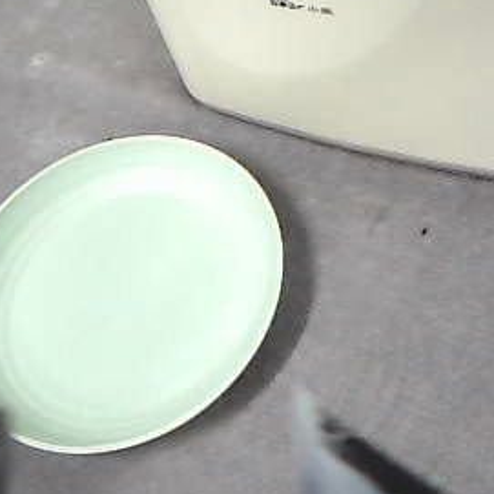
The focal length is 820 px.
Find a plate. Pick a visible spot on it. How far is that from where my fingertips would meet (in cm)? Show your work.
Where the fingertips would meet: pixel (159, 427), depth: about 13.4 cm
Plate: pixel (115, 294), depth: about 47.3 cm
Ahead = object depth - fingertip depth = 47.3 - 13.4 = 33.9 cm
Right of the fingertips: about -2.6 cm
Down from the fingertips: about -1.1 cm
Distance = sqrt(ahead^2 + right^2 + down^2) = sqrt(33.9^2 + (-2.6)^2 + (-1.1)^2) = 34.0 cm
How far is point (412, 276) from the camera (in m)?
0.422
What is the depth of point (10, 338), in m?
0.480
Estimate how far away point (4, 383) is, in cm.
46.1
